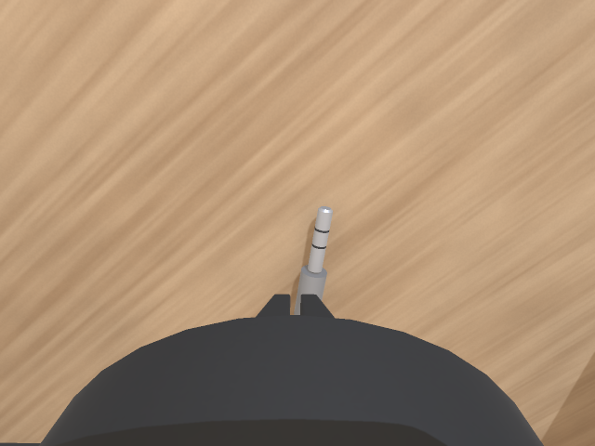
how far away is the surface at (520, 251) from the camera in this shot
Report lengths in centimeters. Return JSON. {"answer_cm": 16.2}
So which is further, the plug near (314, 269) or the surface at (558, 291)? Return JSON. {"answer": "surface at (558, 291)"}
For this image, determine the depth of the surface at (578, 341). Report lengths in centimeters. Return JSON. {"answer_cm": 18.5}
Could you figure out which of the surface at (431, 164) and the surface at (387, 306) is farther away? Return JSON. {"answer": "surface at (387, 306)"}
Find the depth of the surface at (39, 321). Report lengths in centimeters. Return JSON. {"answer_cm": 16.1}
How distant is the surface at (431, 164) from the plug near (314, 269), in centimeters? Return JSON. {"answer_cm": 6.7}
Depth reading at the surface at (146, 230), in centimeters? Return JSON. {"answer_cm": 14.7}
